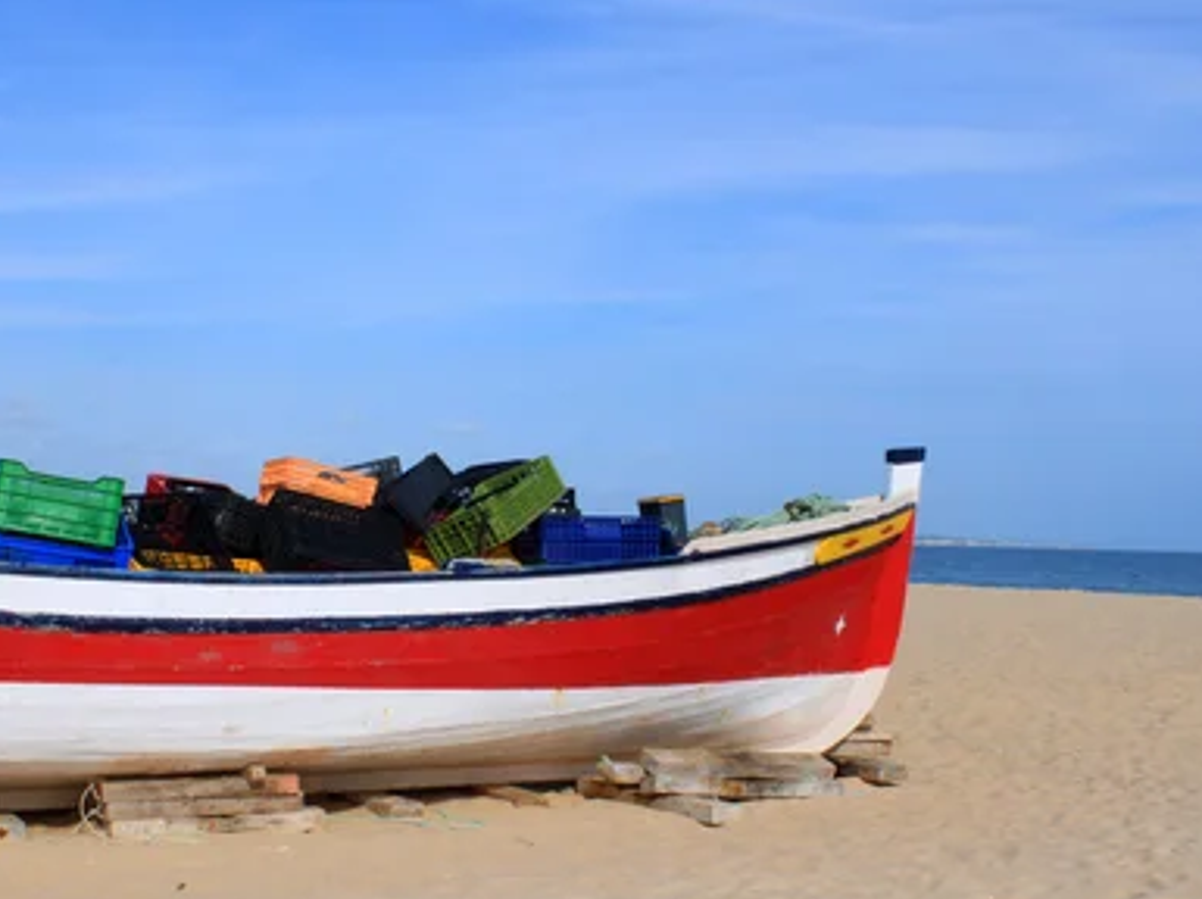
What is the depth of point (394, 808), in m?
9.344
